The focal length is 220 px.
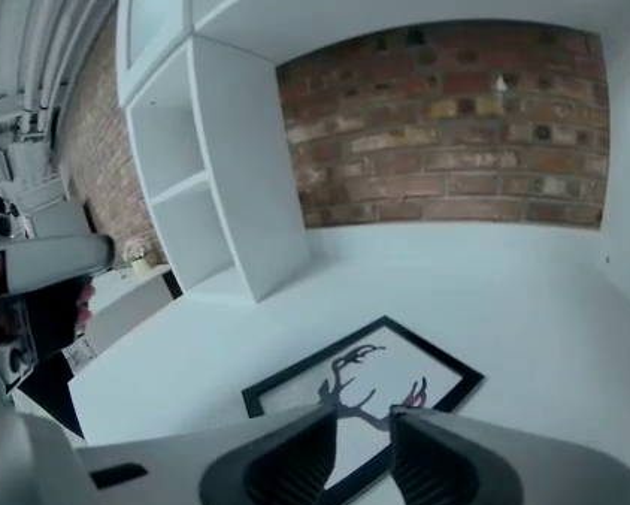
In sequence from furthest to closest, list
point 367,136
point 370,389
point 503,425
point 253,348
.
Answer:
point 367,136, point 253,348, point 370,389, point 503,425

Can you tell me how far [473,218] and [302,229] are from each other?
0.428 metres

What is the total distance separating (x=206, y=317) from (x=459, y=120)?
2.235 feet

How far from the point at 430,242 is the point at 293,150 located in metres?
0.447

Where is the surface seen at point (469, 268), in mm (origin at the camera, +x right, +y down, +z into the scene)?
(302, 22, 379)

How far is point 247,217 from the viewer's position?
432mm

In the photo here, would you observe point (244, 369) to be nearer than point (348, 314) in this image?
Yes

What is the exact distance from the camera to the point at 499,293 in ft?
0.921

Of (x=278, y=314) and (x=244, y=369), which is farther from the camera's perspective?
(x=278, y=314)

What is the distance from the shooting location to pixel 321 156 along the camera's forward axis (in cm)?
59.9

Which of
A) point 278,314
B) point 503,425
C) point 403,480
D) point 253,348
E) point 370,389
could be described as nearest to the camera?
point 403,480

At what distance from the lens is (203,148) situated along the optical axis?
35.9 centimetres

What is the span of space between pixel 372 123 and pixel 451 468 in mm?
609

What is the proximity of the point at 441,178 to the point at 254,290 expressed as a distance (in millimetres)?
481

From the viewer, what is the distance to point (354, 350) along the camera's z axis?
0.252m

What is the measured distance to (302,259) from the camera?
57.9cm

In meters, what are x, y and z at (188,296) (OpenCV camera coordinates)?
(-0.334, 0.105, 0.566)

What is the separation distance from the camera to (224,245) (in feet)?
2.281

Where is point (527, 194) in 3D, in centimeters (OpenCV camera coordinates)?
(47.3, -15.7, 37.9)

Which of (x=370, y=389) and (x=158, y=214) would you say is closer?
(x=370, y=389)

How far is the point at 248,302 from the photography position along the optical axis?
0.447 meters

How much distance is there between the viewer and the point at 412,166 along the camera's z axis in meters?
0.498

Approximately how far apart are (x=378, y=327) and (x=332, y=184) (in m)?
0.443
